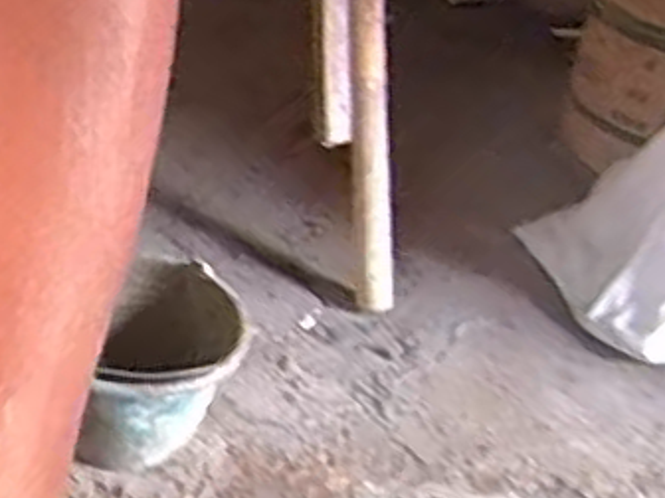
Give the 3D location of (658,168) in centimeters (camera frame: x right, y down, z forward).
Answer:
(40.3, -10.0, 143.6)

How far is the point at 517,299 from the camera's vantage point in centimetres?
154.9

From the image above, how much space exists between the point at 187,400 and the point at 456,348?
1.305ft

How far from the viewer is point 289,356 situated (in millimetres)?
1406

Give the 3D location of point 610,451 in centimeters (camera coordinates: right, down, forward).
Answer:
(31.3, 22.8, 131.6)

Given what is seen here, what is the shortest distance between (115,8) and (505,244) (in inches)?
54.93

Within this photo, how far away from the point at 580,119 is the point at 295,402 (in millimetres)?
643

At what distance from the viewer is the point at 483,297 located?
1.53 meters

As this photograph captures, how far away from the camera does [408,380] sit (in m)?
1.39

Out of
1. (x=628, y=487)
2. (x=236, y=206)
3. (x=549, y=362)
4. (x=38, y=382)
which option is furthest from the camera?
(x=236, y=206)

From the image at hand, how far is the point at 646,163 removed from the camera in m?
1.46

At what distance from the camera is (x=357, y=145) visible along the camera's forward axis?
1458 mm

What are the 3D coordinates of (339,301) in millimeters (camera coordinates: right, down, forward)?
(9, 69, 1531)

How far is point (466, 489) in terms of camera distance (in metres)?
1.25

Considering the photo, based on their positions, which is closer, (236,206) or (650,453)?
(650,453)

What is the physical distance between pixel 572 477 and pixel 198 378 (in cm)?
42.7

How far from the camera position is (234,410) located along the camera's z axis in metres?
1.31

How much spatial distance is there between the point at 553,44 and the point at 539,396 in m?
0.87

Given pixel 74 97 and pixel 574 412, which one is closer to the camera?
pixel 74 97

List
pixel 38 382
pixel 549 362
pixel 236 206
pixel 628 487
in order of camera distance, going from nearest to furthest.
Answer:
pixel 38 382, pixel 628 487, pixel 549 362, pixel 236 206

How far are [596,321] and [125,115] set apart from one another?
126.2 cm

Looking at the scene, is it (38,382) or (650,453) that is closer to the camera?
(38,382)

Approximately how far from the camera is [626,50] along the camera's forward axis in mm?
1557
